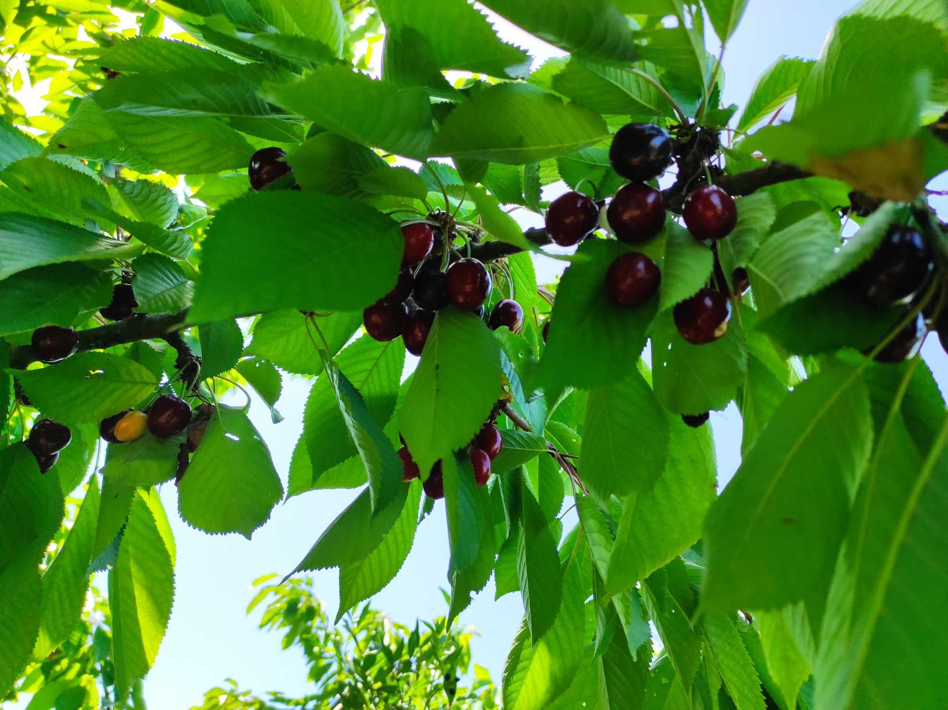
> Can you estimate how long the dark red cherry near x=893, y=269 is?
0.026 m.
> Is the breadth of the cluster of cherries near x=474, y=452 smaller than 0.031 m? (Y/N)
N.
> Tell me how far it is between the green leaf near x=789, y=499 and the cluster of cherries near x=474, y=452.
0.224 m.
> What depth does the camera see the dark red cherry near x=893, y=269 at?
0.271 m.
> Which is the far one, the green leaf near x=789, y=499 or the cluster of cherries near x=474, y=452?
The cluster of cherries.
